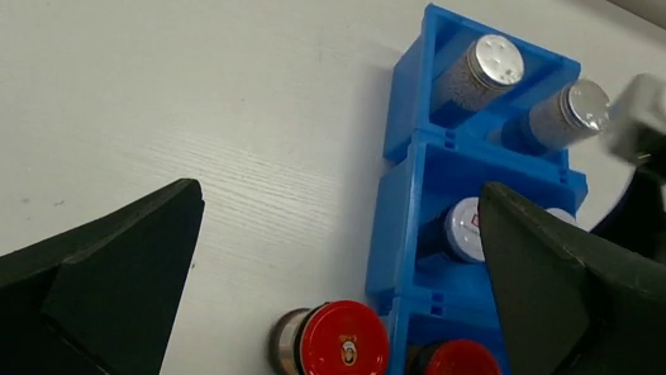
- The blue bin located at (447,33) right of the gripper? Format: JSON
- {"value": true}
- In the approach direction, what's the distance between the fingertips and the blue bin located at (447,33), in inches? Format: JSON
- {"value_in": 14.2}
